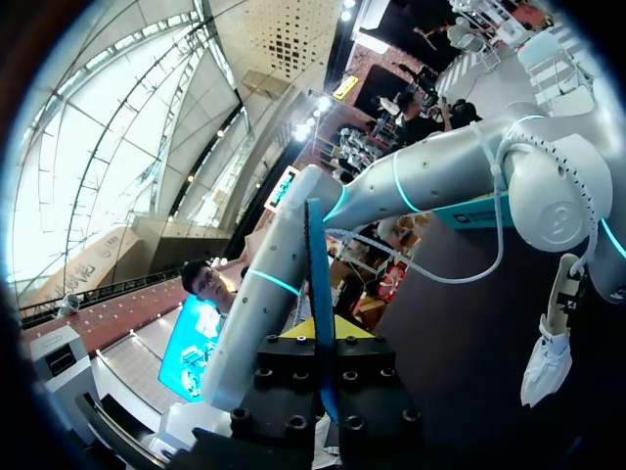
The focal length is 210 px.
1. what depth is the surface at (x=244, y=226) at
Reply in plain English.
The distance between the lens and the surface at (x=244, y=226) is 7185 mm.
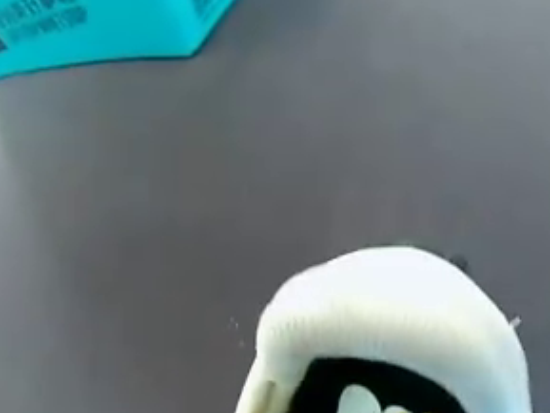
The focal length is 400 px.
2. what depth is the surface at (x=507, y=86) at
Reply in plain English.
The distance between the lens and the surface at (x=507, y=86) is 189 mm.
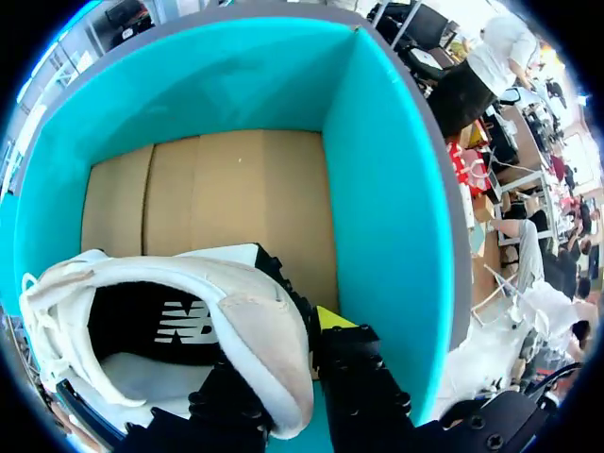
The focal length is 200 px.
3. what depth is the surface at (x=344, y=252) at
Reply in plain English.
The distance between the lens and the surface at (x=344, y=252) is 176 mm.
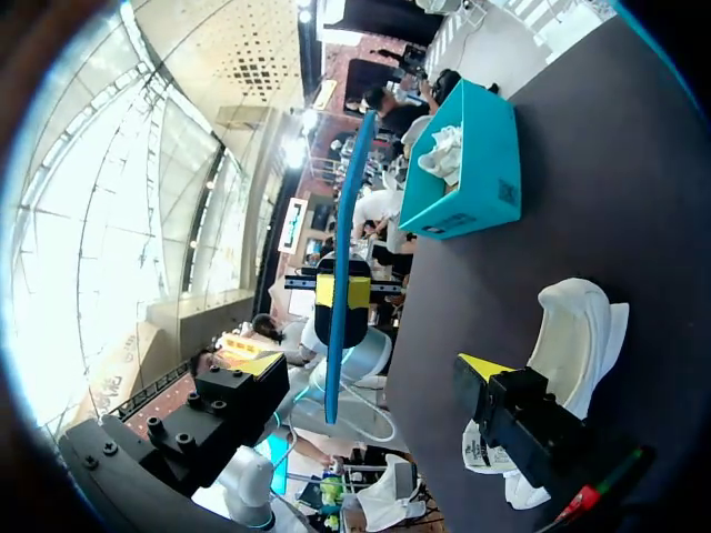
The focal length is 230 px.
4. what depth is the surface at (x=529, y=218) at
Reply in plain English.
The distance between the lens and the surface at (x=529, y=218) is 335 mm.
